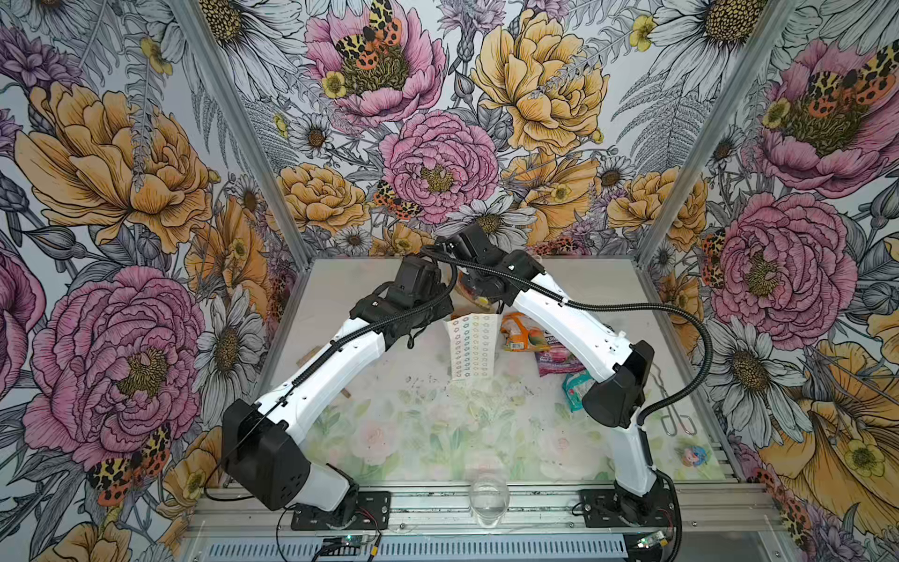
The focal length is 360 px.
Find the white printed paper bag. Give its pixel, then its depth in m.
(472, 336), 0.814 m
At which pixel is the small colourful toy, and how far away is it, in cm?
(695, 456), 77.4 cm
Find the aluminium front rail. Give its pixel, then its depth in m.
(554, 523), 0.745 m
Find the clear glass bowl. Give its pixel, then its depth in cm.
(489, 494), 78.9 cm
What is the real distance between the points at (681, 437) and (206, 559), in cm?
106.4
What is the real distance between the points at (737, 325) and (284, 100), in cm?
123.9
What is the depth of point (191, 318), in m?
0.750
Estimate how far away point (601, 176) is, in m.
1.045
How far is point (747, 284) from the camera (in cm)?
83.5
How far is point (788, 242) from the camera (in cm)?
73.1
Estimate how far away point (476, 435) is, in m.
0.859
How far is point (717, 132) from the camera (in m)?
0.904
